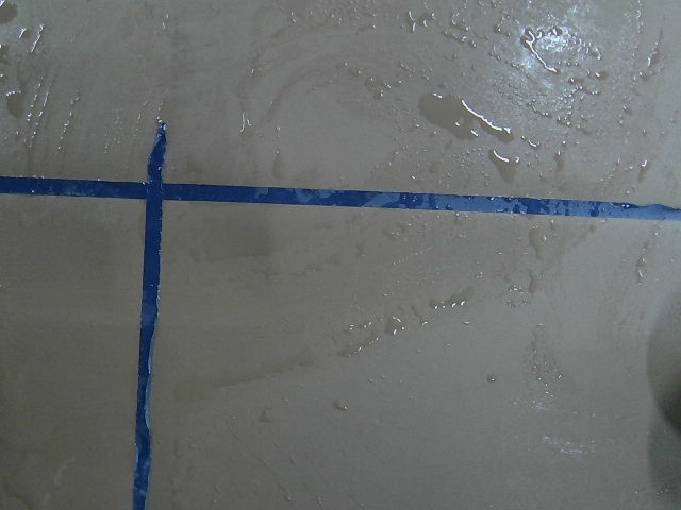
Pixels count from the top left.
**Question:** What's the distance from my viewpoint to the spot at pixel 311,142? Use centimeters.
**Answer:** It's roughly 30.5 centimeters from the lens.

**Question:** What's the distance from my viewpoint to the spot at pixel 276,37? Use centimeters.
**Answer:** It's roughly 30.5 centimeters from the lens.

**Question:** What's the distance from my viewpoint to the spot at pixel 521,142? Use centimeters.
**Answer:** It's roughly 31.3 centimeters from the lens.

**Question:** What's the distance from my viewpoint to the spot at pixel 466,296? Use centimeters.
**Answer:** It's roughly 30.8 centimeters from the lens.

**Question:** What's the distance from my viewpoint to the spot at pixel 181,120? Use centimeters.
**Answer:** It's roughly 30.1 centimeters from the lens.

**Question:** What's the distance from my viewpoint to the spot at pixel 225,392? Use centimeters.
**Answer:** It's roughly 29.8 centimeters from the lens.

